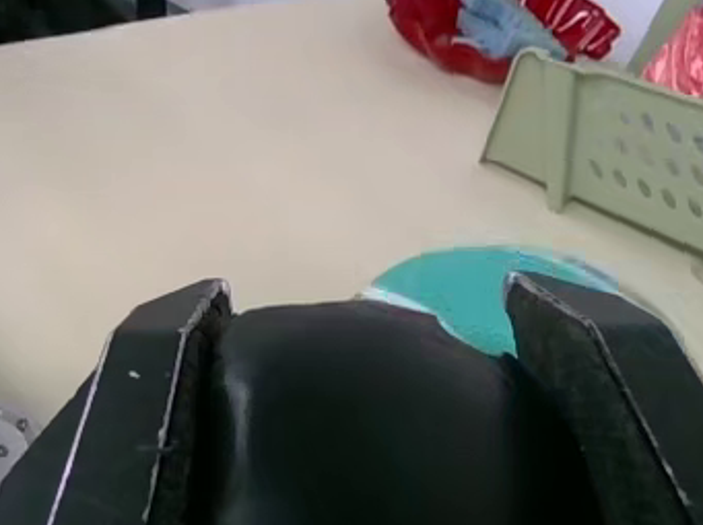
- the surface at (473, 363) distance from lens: 3.3 inches.
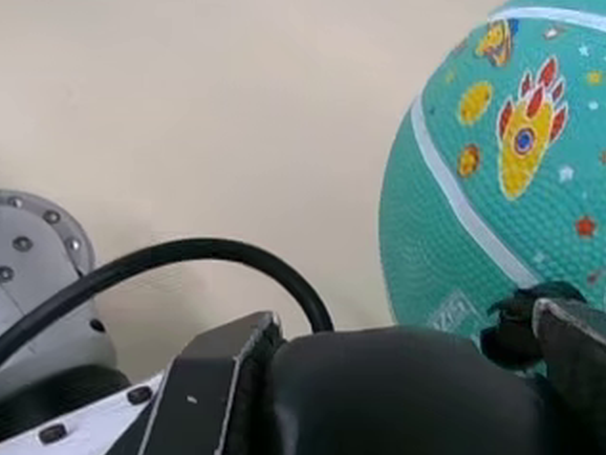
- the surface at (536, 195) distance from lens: 7.3 inches.
